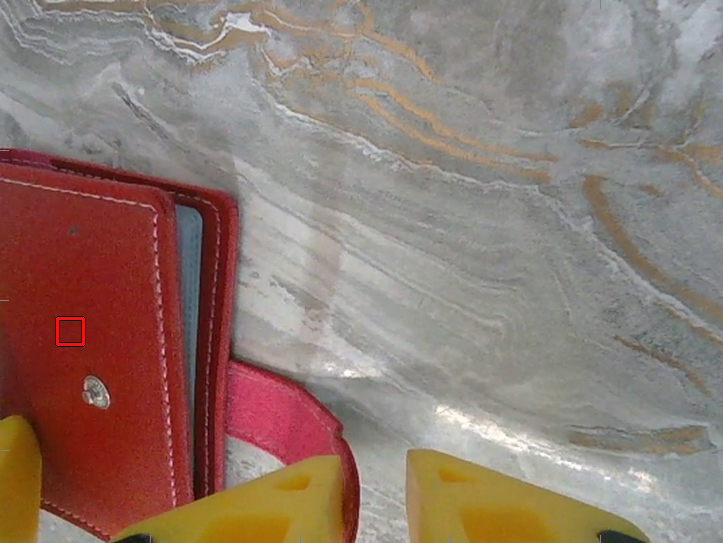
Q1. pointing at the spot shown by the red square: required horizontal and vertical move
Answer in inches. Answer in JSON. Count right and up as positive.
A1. {"right_in": -2.8, "up_in": 0.3}

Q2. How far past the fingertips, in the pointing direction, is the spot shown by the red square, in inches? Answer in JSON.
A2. {"value_in": 1.5}

